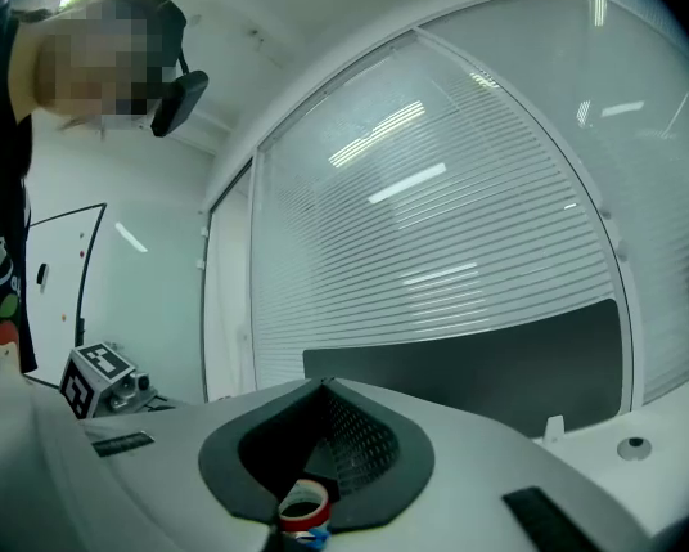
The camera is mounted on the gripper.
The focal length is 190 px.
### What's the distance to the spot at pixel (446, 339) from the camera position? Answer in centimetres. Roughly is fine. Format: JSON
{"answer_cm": 35}

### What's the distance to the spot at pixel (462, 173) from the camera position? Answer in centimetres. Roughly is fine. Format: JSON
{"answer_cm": 41}

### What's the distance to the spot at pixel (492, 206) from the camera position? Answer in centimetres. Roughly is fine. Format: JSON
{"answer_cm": 36}

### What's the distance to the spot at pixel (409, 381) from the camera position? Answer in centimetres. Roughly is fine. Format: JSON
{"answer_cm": 38}

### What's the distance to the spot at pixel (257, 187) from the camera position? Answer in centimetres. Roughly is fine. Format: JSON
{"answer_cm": 98}

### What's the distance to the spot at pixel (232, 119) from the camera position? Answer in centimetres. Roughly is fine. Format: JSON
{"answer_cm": 151}

